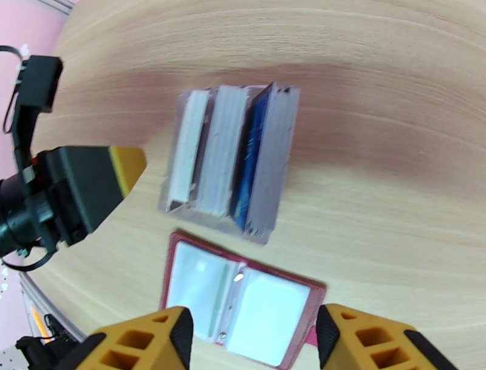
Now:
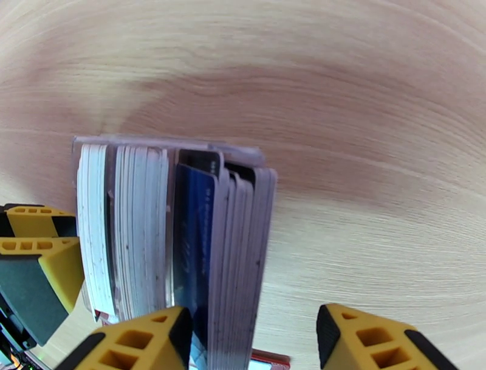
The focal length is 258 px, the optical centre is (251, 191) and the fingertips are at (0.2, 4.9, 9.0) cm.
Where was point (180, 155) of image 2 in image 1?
[253, 93]
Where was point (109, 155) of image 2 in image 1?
[209, 96]
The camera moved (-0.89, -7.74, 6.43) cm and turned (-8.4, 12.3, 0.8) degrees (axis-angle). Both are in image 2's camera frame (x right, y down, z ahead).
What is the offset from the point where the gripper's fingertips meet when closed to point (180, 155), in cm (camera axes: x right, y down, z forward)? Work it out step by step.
In image 1: (253, 93)
Lens distortion: small
Corrected for the turn = (253, 93) rotated by (8.4, -12.3, -0.8) degrees = (193, 44)
Disparity in y = 44 − 155 = -111 px
Pixels from centre = 44 − 191 = -147 px
Depth = (focal length × move down − pixels from centre × move ahead) / disparity = (258 × (-7.74) − (-147) × 6.43) / (-111) = (-1996.92 − (-945.21)) / (-111) = -1051.71 / (-111) = 9.5 cm
Right of the camera = (x − centre x) × depth / focal length = (180 − 251) × 9.5 / 258 = -2.6 cm
Down from the camera = (y − centre y) × depth / focal length = (155 − 191) × 9.5 / 258 = -1.3 cm
Offset = (right, down, depth) − fingertips = (-2.6, -1.3, 9.5) − (0.2, 4.9, 9.0) = (-2.8, -6.2, 0.5) cm
Between the fingers? no
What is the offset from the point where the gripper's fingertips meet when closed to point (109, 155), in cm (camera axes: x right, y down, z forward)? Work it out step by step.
In image 1: (209, 96)
Lens distortion: small
Corrected for the turn = (209, 96) rotated by (8.4, -12.3, -0.8) degrees = (142, 43)
Disparity in y = 43 − 155 = -112 px
Pixels from centre = 43 − 191 = -148 px
Depth = (focal length × move down − pixels from centre × move ahead) / disparity = (258 × (-7.74) − (-148) × 6.43) / (-112) = (-1996.92 − (-951.64)) / (-112) = -1045.28 / (-112) = 9.3 cm
Right of the camera ≈ -5.8 cm
Down from the camera ≈ -1.5 cm
Offset = (right, down, depth) − fingertips = (-5.8, -1.5, 9.3) − (0.2, 4.9, 9.0) = (-6.0, -6.4, 0.3) cm
Between the fingers? no
